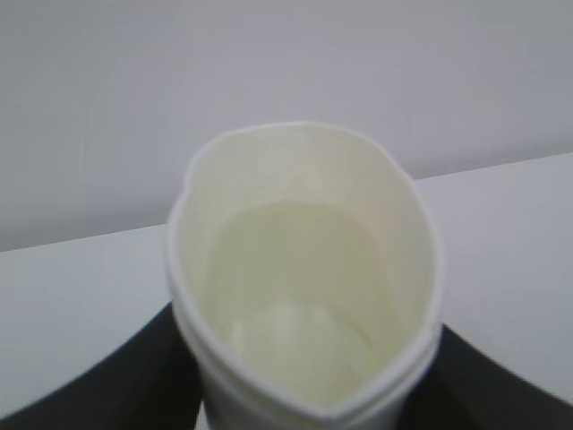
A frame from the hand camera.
> Kindly provide the distance between the point at (159, 71) and the point at (138, 218). Use centimetres. Round it.
13 cm
> Kindly provide the distance between the point at (263, 94) and the point at (365, 107). Use centimetres. Round it.
9 cm
> Kindly provide the distance between the point at (449, 379) and the point at (128, 303). Use centimetres. Round it.
25 cm
> Quick one: depth of the point at (138, 218), in centimetres? Round it.
38 cm
> Tell me the distance from the viewpoint to the point at (478, 37). Use centimetres. Round it.
36 cm
